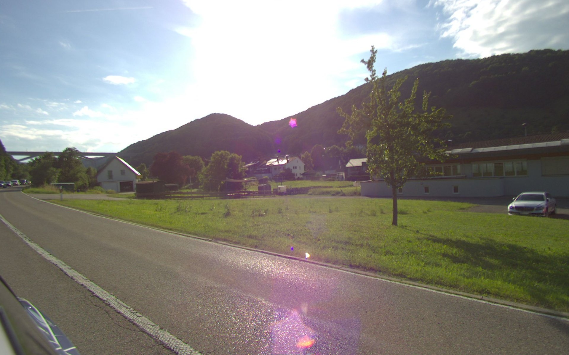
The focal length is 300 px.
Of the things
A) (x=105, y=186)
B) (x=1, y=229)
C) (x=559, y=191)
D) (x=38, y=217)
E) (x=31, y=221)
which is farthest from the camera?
(x=105, y=186)

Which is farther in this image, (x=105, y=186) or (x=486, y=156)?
(x=105, y=186)

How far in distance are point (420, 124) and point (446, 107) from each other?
1.14m

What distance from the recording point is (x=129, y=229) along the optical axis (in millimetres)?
9130

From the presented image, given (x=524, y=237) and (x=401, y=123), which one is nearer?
(x=524, y=237)

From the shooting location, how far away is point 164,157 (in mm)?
79202

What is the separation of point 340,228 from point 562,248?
5.94 m

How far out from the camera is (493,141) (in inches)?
2039

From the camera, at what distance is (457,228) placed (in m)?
11.1

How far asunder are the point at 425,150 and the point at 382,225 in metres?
3.34

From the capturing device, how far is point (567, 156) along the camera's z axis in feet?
88.8

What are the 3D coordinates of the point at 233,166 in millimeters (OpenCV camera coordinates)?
(-9902, -2006, 62294)

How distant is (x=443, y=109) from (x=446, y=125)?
0.65 metres

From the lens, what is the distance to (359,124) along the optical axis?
37.7 ft

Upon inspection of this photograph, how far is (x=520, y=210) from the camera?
17.8 m

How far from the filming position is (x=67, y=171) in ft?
188

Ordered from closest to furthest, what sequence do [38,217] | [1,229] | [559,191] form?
[1,229] → [38,217] → [559,191]

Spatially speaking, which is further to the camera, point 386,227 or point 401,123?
point 401,123

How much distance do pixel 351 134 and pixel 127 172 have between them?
7325cm

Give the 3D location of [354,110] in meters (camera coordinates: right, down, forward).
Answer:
(2.85, -2.45, 11.29)

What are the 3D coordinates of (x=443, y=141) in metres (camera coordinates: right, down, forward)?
(5.98, -1.25, 10.84)

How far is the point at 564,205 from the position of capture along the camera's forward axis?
23.6 metres

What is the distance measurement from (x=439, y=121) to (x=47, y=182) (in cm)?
5866
